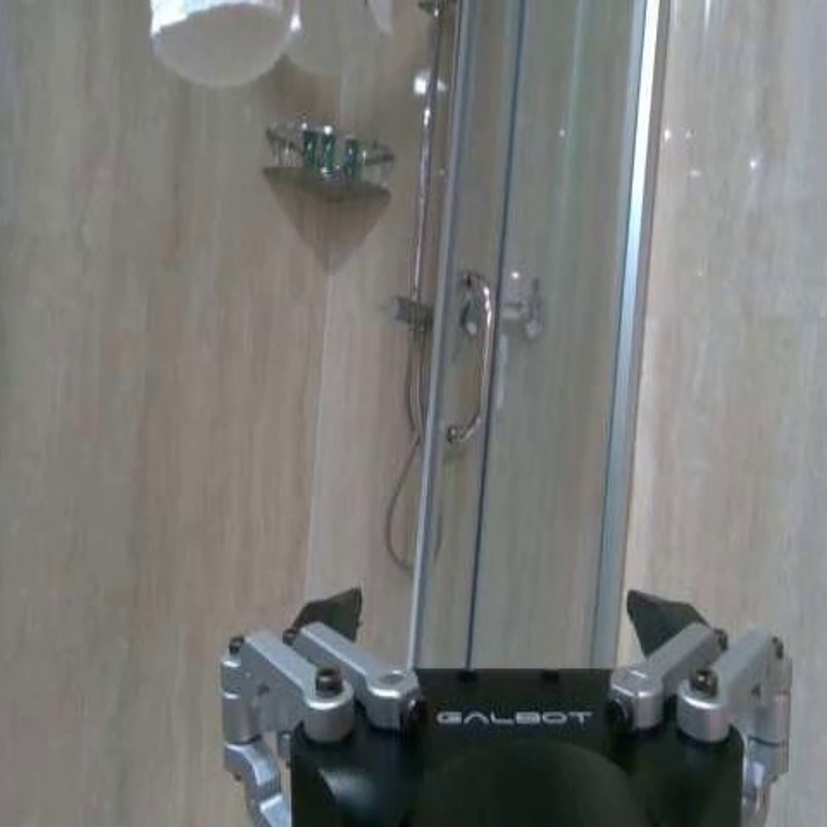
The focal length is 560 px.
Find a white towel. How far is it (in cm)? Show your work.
Position in the image: (214, 42)
Edges: (154, 43), (285, 43)
Apparent size = 285 - 154 = 131 px
True size ≈ 10.0 cm
Depth = focal length × true size / apparent size = 560 × 10.0 / 131 = 42.7 cm
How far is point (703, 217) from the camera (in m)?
0.852
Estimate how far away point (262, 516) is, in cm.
131.7
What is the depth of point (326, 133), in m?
1.285
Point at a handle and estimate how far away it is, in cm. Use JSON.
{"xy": [474, 283], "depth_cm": 63.3}
